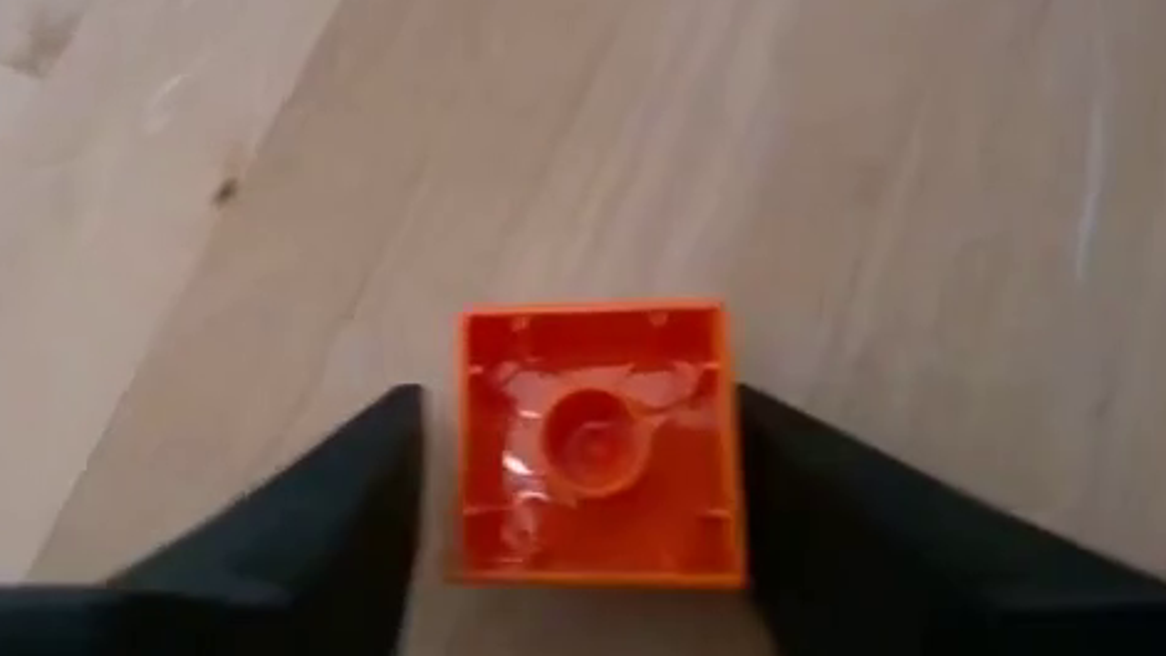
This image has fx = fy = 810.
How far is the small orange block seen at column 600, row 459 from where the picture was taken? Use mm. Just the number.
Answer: 88
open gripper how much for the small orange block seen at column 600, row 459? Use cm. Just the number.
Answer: 3.0
